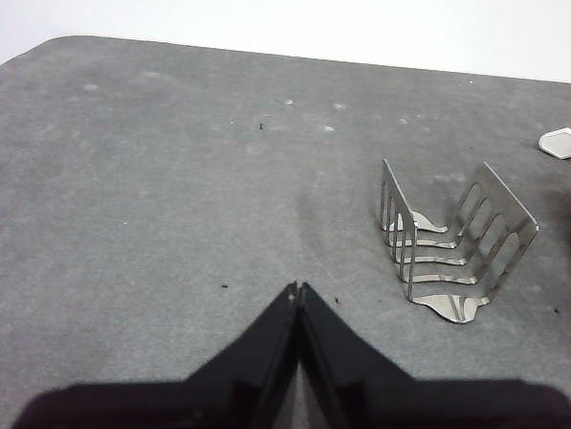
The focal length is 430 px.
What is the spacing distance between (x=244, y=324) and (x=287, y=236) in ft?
0.288

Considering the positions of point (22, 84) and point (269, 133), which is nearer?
point (269, 133)

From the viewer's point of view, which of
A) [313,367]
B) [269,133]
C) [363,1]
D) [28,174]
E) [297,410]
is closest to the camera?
[313,367]

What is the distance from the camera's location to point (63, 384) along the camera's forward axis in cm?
21.6

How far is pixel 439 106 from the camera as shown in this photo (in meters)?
0.569

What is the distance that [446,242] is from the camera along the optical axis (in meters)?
0.332

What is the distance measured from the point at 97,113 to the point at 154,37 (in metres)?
0.281

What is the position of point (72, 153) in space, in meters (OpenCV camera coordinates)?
(-0.189, -0.054, 0.393)

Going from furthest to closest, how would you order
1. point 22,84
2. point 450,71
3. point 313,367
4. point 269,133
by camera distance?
point 450,71
point 22,84
point 269,133
point 313,367

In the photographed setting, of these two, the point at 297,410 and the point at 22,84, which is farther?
the point at 22,84

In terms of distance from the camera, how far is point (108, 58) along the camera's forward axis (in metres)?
0.611

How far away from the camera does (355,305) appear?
27.2 cm

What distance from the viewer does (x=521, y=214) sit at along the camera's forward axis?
10.50 inches

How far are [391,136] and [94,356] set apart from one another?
0.370 m

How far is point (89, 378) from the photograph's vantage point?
219 millimetres

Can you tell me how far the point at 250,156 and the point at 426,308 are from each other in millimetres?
221

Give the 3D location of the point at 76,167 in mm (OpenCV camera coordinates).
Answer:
(-177, -40, 376)

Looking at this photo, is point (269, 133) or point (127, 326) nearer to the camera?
point (127, 326)

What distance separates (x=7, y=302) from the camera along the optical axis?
253 millimetres

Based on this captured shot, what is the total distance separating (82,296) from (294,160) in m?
0.225

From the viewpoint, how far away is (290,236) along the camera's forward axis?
1.060 ft

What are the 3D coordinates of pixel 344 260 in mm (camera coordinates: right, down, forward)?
(42, 33, 306)

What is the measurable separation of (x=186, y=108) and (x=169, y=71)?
0.421 feet
